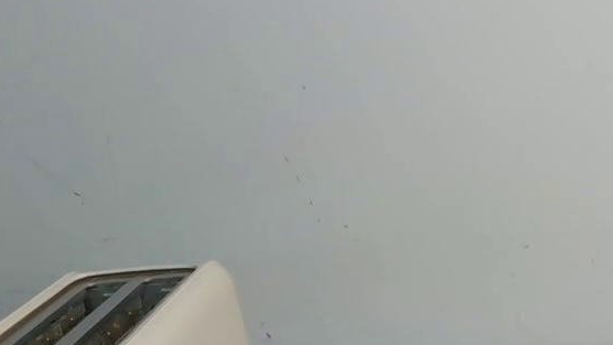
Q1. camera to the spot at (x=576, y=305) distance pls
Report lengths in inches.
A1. 31.4 in

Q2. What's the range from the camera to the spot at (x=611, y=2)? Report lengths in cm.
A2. 72.1 cm

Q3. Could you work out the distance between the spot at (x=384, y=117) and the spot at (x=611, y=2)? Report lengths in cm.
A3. 18.7 cm

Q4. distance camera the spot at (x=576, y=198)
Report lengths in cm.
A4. 77.1 cm

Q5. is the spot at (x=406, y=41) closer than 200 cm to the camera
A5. yes

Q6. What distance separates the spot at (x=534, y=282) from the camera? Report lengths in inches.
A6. 31.5 in

